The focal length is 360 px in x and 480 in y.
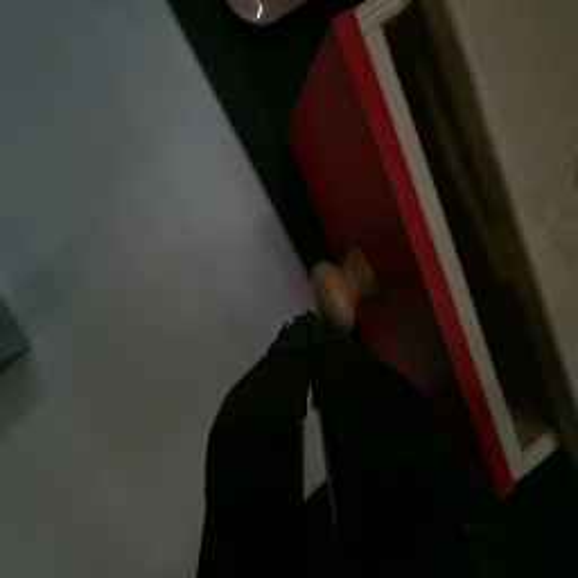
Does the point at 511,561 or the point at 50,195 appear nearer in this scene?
the point at 50,195

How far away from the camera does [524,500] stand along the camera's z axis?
0.226 m

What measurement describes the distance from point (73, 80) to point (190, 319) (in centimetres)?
10.4

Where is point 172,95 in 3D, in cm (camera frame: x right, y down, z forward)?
(-5.9, -7.6, 17.8)

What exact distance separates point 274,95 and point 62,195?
113mm

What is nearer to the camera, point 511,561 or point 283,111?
point 283,111

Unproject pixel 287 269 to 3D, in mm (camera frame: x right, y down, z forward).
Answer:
(-1, -11, 193)

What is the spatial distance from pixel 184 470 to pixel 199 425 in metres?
0.021

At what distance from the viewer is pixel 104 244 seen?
0.583 feet

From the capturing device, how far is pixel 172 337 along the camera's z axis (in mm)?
186

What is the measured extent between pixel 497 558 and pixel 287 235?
0.203 metres

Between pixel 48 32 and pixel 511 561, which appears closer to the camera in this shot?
pixel 48 32

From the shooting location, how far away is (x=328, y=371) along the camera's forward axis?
99mm

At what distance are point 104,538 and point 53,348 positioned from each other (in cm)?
8.0

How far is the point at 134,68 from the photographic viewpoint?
0.174 metres

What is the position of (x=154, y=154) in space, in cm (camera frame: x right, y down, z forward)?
(-6.8, -5.4, 17.9)

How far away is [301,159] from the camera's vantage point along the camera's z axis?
179 mm

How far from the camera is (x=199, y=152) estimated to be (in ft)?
0.596

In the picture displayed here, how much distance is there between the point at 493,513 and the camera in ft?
0.731

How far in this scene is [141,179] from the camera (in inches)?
7.02

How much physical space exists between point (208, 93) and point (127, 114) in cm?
4.1
